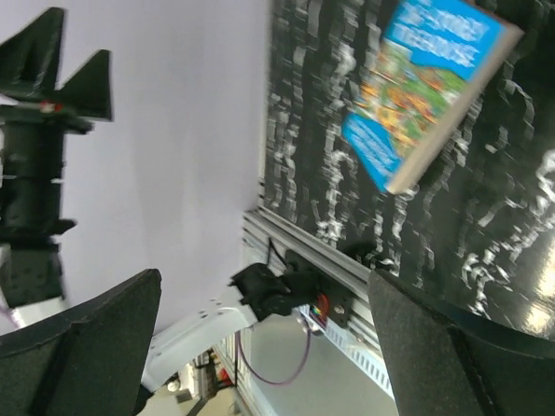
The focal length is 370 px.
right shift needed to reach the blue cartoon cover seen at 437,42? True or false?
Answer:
True
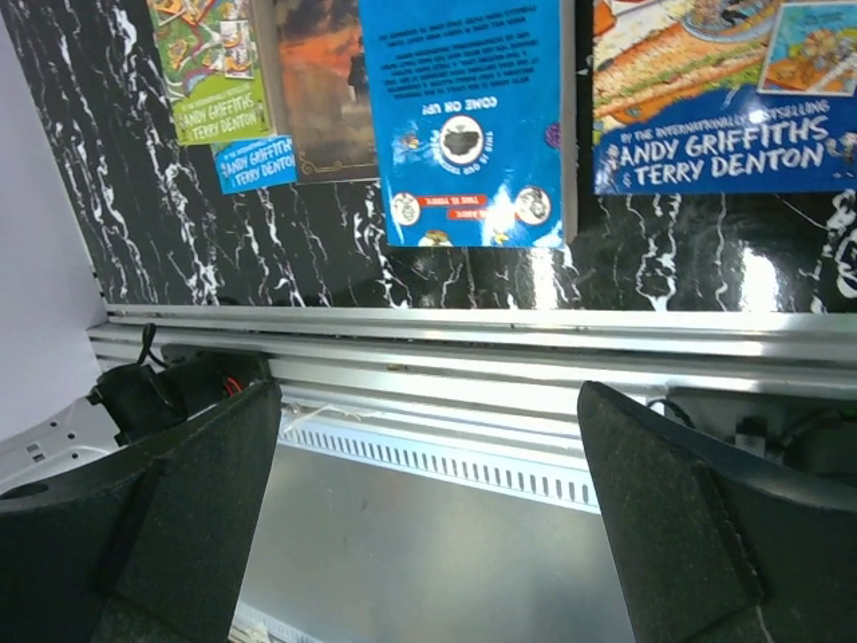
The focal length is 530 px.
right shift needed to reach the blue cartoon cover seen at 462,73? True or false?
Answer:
True
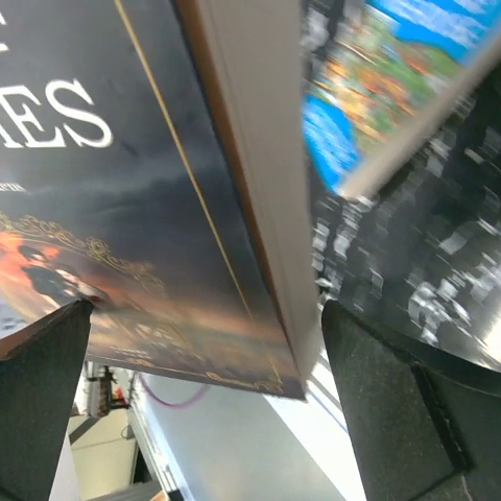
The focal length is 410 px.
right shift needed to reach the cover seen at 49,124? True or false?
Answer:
False
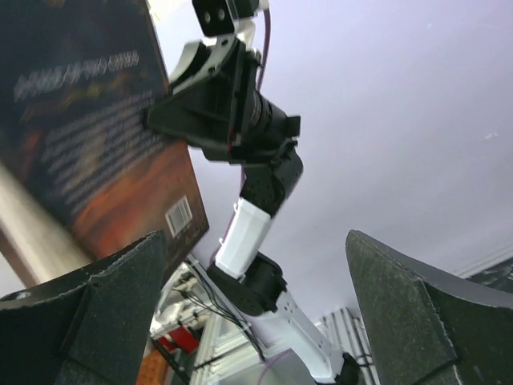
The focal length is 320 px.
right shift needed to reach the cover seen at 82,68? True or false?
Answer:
False
